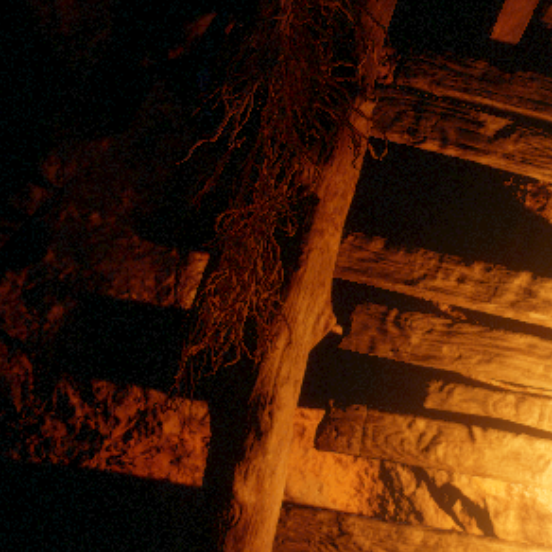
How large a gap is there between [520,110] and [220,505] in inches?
87.9

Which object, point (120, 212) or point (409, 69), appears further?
point (120, 212)

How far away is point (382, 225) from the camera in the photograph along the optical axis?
3195 millimetres

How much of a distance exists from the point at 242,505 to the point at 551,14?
269cm

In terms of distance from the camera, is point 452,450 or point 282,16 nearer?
point 282,16

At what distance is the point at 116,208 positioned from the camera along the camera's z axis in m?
3.18

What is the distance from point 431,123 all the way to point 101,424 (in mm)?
2263

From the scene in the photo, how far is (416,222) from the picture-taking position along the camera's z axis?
317cm

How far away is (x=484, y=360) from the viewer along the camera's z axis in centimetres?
288

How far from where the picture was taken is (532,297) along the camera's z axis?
2.84 metres

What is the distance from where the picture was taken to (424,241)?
3174 millimetres

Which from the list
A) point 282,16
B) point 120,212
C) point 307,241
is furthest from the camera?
point 120,212

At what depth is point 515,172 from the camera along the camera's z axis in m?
2.97

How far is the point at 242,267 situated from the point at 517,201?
5.21ft

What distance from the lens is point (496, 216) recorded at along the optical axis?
9.96 ft

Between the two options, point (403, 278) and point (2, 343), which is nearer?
point (403, 278)

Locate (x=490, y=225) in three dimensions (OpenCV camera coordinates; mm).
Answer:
(1141, -268, 3051)

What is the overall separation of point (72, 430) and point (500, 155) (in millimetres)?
2551

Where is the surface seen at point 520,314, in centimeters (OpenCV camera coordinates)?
(121, 19, 285)

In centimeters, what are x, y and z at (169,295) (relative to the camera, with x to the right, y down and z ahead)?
(-52, 9, 327)

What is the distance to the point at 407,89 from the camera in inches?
112

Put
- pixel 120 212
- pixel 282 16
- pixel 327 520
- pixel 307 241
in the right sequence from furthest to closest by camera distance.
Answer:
pixel 120 212 > pixel 327 520 > pixel 307 241 > pixel 282 16

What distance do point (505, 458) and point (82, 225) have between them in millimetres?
2401
